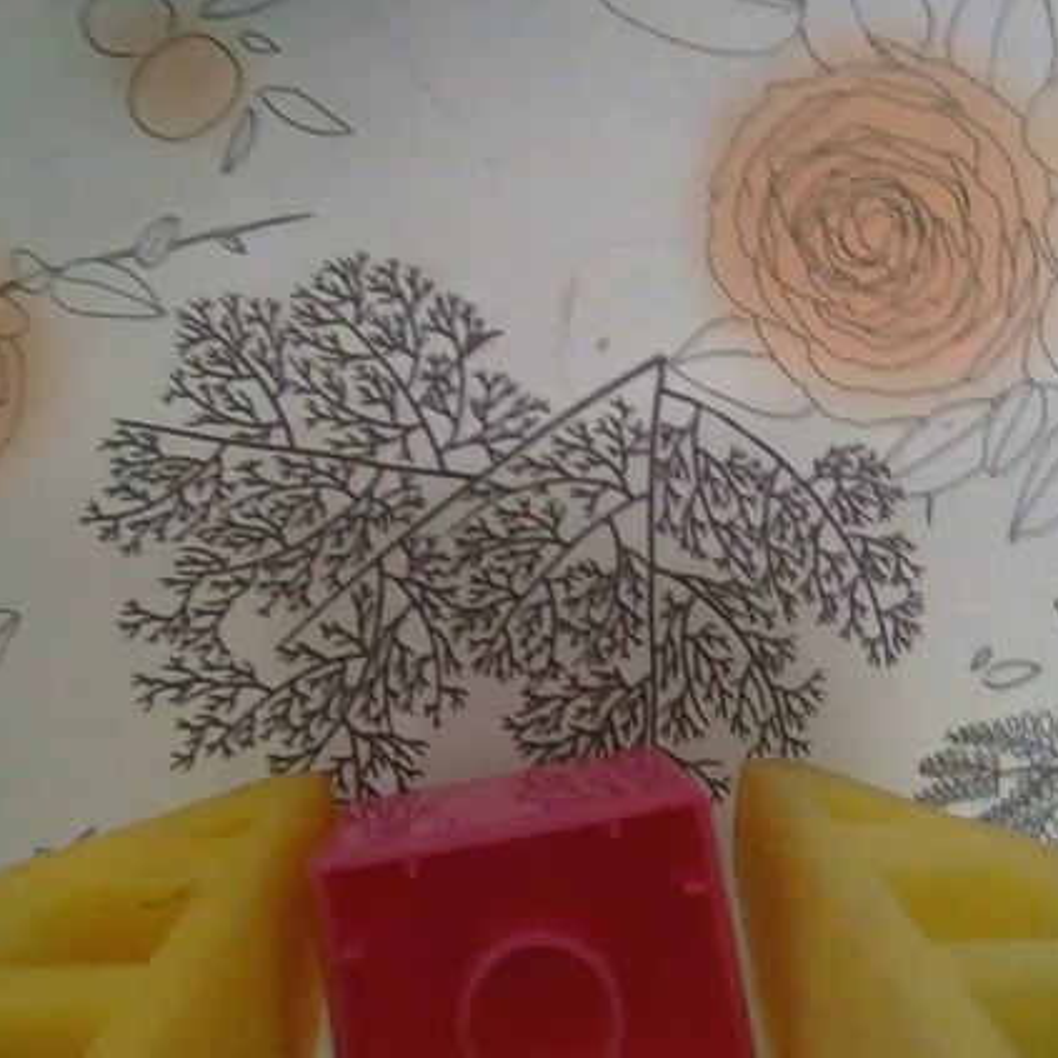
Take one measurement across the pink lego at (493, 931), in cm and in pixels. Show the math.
True size ≈ 3.0 cm
Edge pixels: (327, 954), (728, 899)
Size in the image = sqrt((728 - 327)^2 + (954 - 899)^2) = 405 px
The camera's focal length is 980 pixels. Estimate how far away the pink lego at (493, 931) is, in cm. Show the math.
Distance from the camera = focal length * true size / size in the image = 980 * 3.0 / 405 = 7.3 cm
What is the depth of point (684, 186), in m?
0.107
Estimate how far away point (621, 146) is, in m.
0.107
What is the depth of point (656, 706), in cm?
10.0
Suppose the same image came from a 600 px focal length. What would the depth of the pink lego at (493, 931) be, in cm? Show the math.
Distance from the camera = focal length * true size / size in the image = 600 * 3.0 / 405 = 4.4 cm
